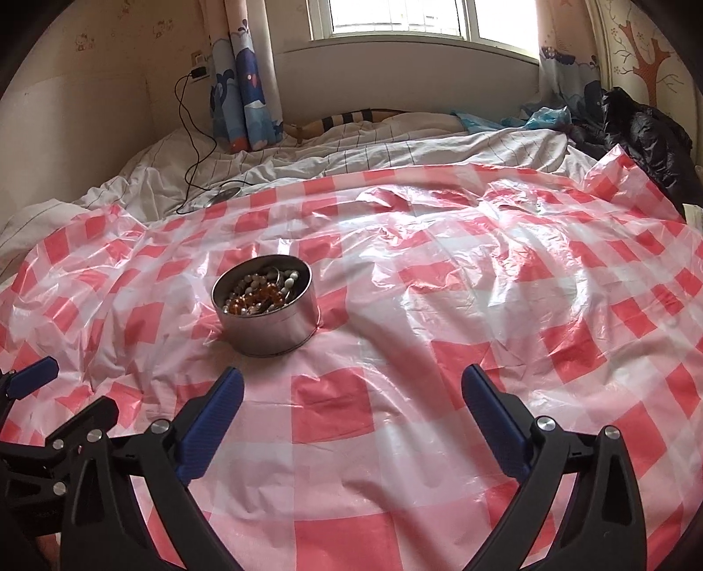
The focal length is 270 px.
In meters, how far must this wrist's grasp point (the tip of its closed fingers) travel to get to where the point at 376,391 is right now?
0.06

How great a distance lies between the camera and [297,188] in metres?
0.48

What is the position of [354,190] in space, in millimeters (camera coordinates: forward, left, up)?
(451, -3, 183)

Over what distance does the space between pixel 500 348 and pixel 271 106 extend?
963mm

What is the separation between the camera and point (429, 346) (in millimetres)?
181

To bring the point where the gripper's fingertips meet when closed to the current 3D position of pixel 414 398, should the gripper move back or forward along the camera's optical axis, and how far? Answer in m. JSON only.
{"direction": "forward", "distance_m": 0.040}

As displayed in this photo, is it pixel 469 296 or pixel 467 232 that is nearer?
pixel 469 296

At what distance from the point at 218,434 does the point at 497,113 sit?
133.5cm

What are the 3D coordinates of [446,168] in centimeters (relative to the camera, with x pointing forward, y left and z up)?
(44.6, -17.6, 23.7)

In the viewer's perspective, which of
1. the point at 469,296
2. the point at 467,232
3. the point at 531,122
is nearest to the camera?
the point at 469,296

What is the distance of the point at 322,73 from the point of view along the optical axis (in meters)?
0.77

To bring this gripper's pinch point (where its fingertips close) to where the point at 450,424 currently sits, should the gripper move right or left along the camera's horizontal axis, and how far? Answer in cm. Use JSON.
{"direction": "right", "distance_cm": 5.9}

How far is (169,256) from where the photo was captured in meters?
0.37

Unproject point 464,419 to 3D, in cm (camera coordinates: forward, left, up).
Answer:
(14.2, -6.8, -7.6)

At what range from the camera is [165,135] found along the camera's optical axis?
30.71 inches

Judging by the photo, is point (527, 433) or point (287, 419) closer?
point (527, 433)

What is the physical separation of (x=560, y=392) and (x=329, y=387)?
0.18m

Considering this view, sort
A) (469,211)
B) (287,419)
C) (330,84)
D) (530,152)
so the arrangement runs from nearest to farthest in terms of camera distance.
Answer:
1. (287,419)
2. (469,211)
3. (530,152)
4. (330,84)

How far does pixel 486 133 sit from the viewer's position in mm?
614

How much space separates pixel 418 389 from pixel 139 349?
0.29 meters

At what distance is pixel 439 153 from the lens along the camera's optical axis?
57.1 cm

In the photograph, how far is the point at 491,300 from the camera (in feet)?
0.72

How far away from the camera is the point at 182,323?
9.74 inches

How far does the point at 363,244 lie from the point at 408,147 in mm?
431

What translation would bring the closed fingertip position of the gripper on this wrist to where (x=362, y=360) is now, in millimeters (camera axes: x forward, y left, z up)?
(74, -6, -14)

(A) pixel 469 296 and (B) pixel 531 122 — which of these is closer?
(A) pixel 469 296

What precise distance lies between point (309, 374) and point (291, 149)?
786 mm
